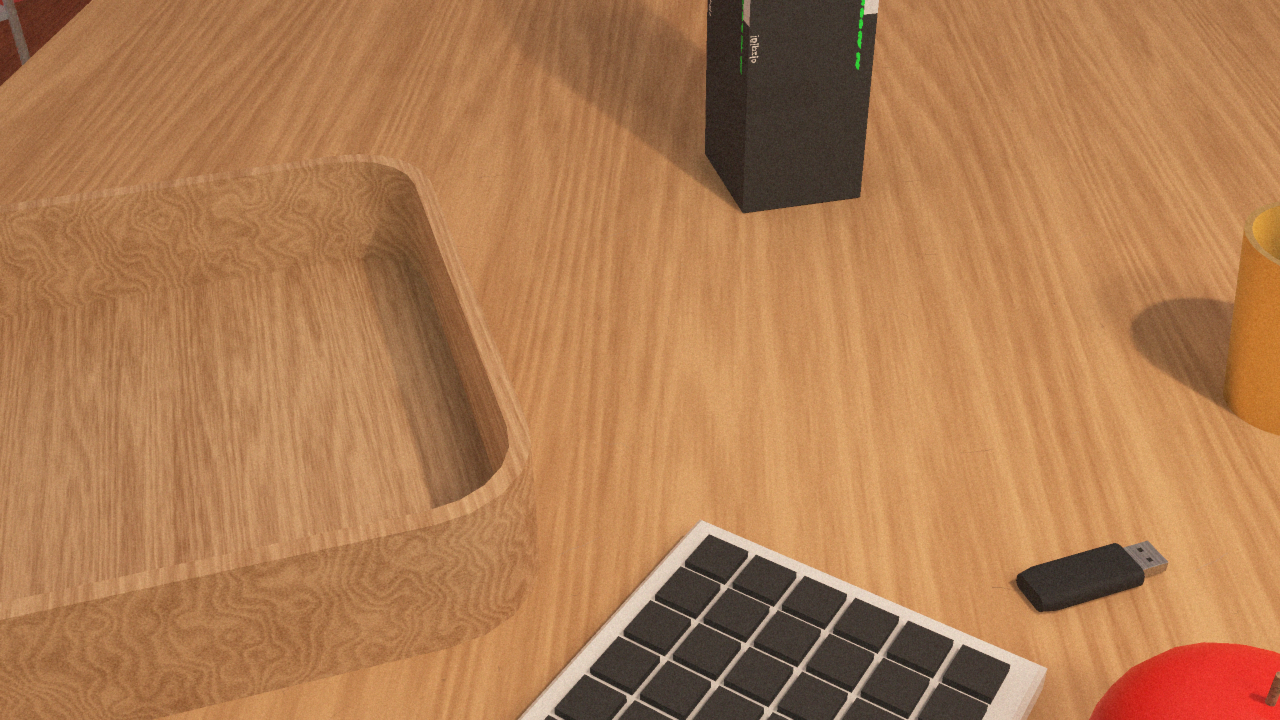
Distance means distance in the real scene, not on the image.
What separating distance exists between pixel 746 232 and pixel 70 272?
0.324m

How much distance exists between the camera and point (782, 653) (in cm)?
42.3

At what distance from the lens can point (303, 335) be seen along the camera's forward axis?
0.597 meters

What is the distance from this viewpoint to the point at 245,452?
1.740ft

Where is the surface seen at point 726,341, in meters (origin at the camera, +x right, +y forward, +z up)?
(0.039, 0.595, 0.008)

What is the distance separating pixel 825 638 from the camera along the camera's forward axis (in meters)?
0.432

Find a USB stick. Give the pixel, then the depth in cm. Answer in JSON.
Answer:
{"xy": [1089, 575], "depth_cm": 46.2}

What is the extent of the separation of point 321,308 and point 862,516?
27.2cm

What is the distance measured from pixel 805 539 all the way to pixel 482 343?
0.462 feet

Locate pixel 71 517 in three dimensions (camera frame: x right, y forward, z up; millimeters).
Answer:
(-215, 500, -60)

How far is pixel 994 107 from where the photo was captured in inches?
31.07

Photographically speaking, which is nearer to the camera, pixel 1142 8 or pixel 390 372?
pixel 390 372

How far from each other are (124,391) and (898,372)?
13.08 inches

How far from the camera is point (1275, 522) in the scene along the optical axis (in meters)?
0.494

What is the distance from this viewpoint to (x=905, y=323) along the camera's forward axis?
23.79 inches

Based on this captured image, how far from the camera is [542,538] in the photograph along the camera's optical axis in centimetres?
49.2

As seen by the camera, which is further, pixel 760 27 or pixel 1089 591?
pixel 760 27

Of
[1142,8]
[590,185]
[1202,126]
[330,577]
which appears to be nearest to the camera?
[330,577]
